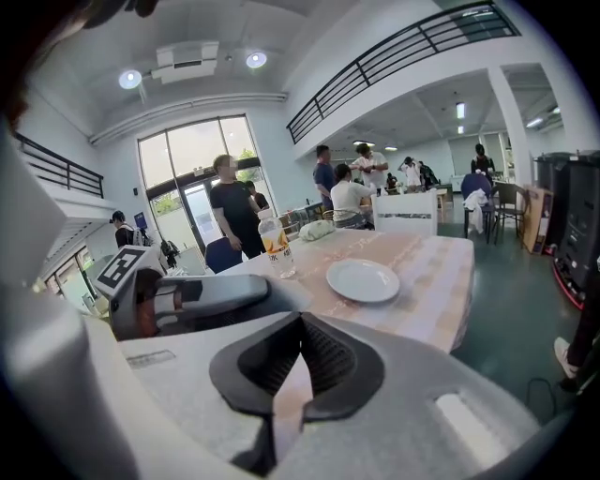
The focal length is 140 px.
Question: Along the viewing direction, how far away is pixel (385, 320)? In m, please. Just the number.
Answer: 0.18

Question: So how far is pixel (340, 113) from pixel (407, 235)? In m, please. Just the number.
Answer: 3.66

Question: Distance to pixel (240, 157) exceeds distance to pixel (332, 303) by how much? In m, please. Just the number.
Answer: 3.42

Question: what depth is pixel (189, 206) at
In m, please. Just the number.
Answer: 3.19

